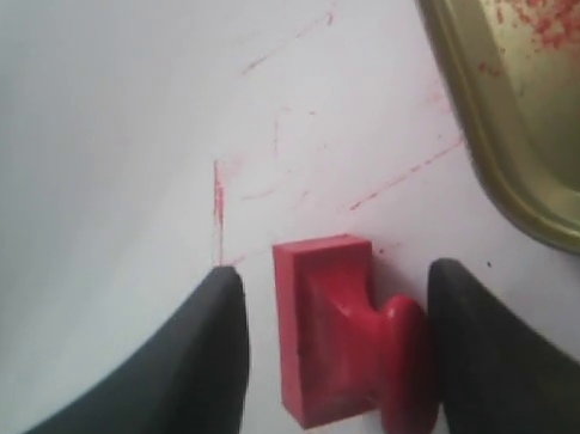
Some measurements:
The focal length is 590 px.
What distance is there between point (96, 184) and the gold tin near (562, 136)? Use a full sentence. The real-world distance between point (96, 184) and the gold tin near (562, 136) is approximately 6.4 inches.
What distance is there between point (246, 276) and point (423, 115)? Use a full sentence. The real-world distance between point (246, 276) and point (423, 115) is approximately 3.0 inches.
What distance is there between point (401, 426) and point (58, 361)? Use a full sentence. The real-world distance between point (401, 426) and point (58, 361) is approximately 7.0 inches.
